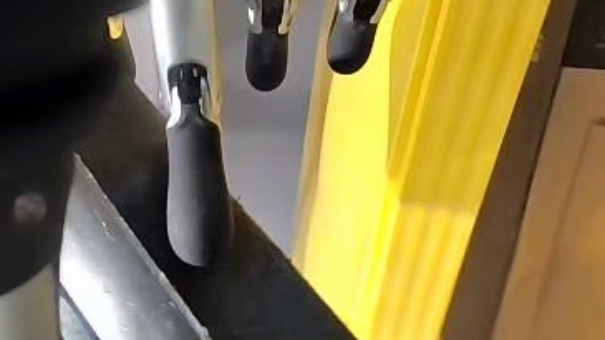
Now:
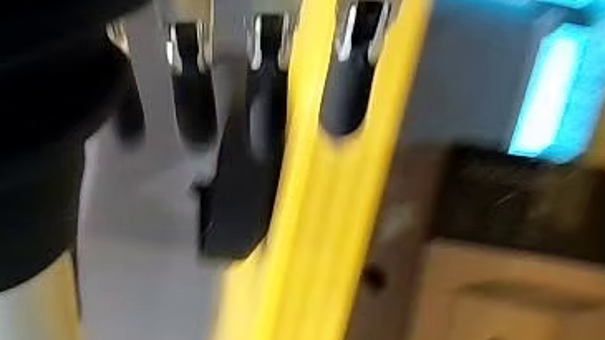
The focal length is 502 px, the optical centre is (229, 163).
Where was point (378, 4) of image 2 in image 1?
on the gripper
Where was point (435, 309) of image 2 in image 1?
[561, 151]
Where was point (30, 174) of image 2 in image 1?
on the gripper
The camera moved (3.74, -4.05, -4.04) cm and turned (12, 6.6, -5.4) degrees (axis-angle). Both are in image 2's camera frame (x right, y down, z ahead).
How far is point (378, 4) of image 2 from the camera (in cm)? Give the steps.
In image 1: it moves with the camera, so can't triangulate
Depth by eye ≈ 11.0 cm
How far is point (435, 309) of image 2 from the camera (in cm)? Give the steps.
In image 1: (561, 151)
Lens distortion: small
Corrected for the turn = (561, 151) rotated by (-12, -6.6, 5.4) degrees = (485, 282)
Disparity in x = 485 − 435 = 50 px
Pixels from centre = 485 − 229 = 256 px
Depth = (focal length × move right − pixels from centre × move ahead) / disparity = (502 × 3.74 − 256 × (-4.04)) / 50 = (1877.48 − (-1034.24)) / 50 = 2911.72 / 50 = 58.2 cm
